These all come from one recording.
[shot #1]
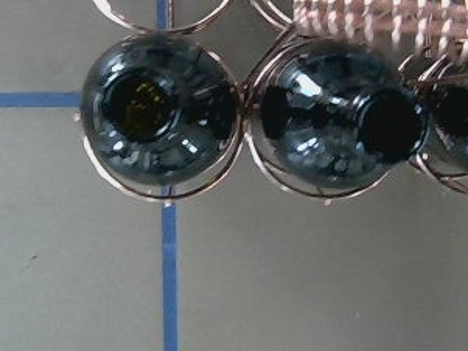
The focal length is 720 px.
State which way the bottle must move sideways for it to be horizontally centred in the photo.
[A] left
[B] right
B
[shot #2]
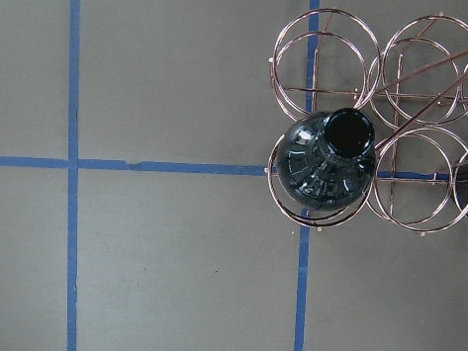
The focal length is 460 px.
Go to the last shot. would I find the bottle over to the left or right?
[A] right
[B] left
A
